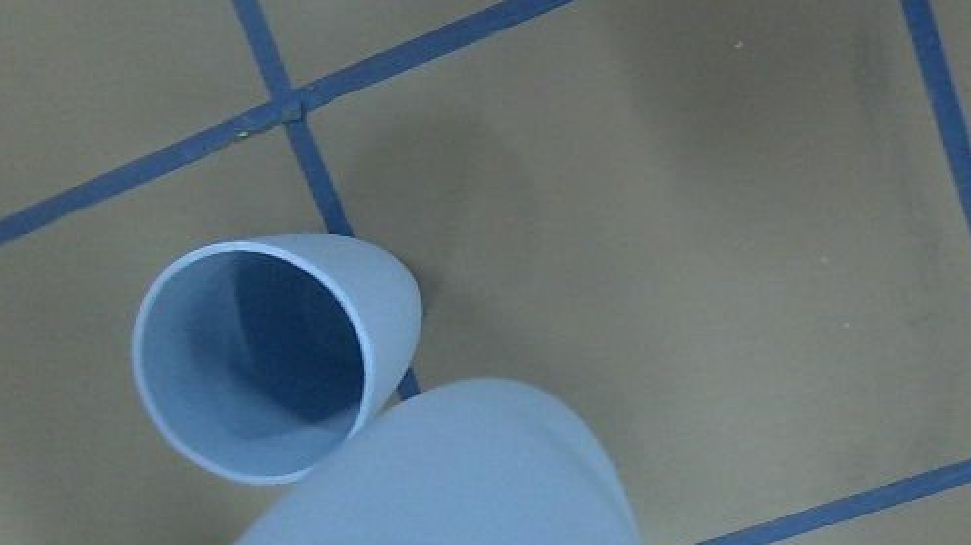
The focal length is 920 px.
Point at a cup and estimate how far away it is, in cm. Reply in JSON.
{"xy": [276, 343], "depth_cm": 36.1}
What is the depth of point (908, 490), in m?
0.383
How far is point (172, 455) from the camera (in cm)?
41.4
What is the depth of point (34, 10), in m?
0.371
